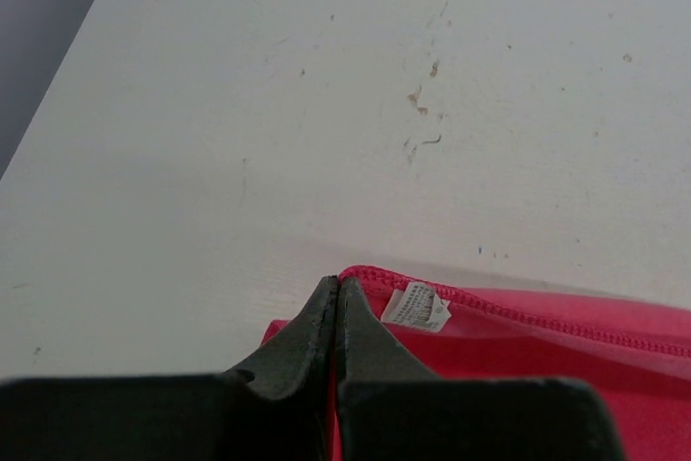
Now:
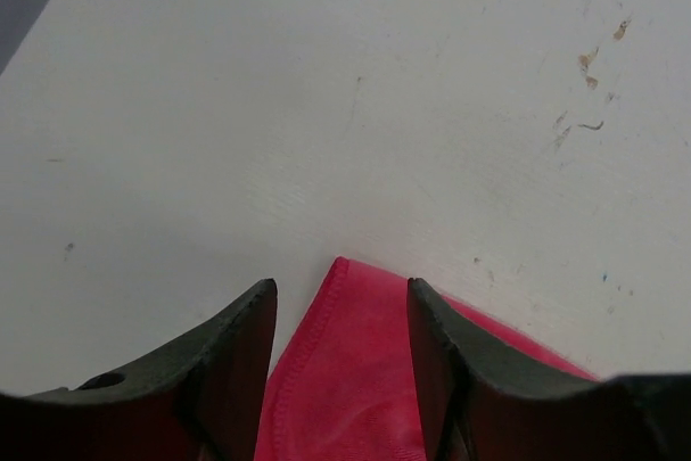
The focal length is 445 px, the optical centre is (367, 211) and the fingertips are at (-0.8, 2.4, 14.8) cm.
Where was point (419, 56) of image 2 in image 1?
[286, 131]
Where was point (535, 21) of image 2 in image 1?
[367, 82]
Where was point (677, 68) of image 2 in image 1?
[486, 83]
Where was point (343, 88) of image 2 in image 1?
[232, 170]
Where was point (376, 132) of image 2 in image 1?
[265, 194]
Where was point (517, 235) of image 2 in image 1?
[397, 238]
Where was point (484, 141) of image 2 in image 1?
[351, 176]
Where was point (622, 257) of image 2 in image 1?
[489, 230]
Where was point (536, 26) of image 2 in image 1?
[369, 85]
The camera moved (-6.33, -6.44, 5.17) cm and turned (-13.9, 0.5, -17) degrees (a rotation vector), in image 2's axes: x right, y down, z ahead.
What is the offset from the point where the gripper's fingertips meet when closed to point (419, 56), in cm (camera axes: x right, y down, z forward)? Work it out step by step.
Match in image 1: (286, 131)
Lens distortion: small
Without the rotation = (286, 131) rotated by (13.9, -0.5, 17) degrees = (321, -10)
Disparity in x = 321 - 419 = -98 px
Pixels from centre = 321 - 367 = -46 px
Depth = (focal length * move right - pixels from centre * move ahead) / disparity = (445 * (-6.33) - (-46) * 5.17) / (-98) = (-2816.85 - (-237.82)) / (-98) = -2579.03 / (-98) = 26.3 cm
Right of the camera = (x - centre x) * depth / focal length = (419 - 367) * 26.3 / 445 = 3.1 cm
Down from the camera = (y - centre y) * depth / focal length = (56 - 211) * 26.3 / 445 = -9.2 cm
From the fingertips = (right, down, depth) - fingertips = (3.1, -9.2, 26.3) - (-0.8, 2.4, 14.8) = (3.9, -11.6, 11.5) cm
If I closed now, would that point be between the fingertips? no
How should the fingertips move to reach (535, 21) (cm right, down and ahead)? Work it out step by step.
Match in image 1: (367, 82)
Lens distortion: small
Without the rotation = (367, 82) rotated by (13.9, -0.5, 17) degrees = (422, -39)
Disparity in x = 422 - 535 = -113 px
Pixels from centre = 422 - 367 = 55 px
Depth = (focal length * move right - pixels from centre * move ahead) / disparity = (445 * (-6.33) - 55 * 5.17) / (-113) = (-2816.85 - 284.35) / (-113) = -3101.2 / (-113) = 27.4 cm
Right of the camera ≈ 10.5 cm
Down from the camera ≈ -11.9 cm
From the fingertips = (right, down, depth) - fingertips = (10.5, -11.9, 27.4) - (-0.8, 2.4, 14.8) = (11.3, -14.3, 12.6) cm
If I closed now, would that point be between the fingertips? no
